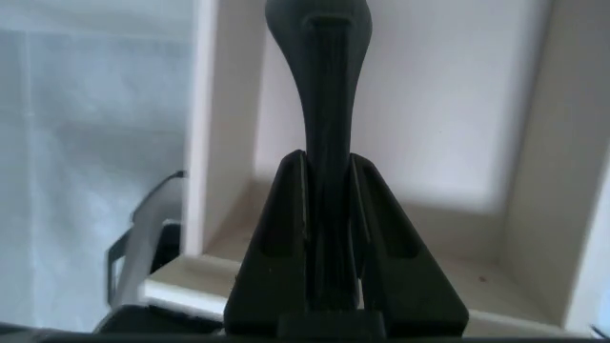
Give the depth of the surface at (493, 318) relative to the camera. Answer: About 11.3 in.
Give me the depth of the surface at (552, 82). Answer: About 12.9 in.
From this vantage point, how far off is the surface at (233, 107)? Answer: About 13.0 in.
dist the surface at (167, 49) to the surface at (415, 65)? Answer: About 30.4 in.
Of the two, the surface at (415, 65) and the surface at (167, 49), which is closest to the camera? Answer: The surface at (415, 65).
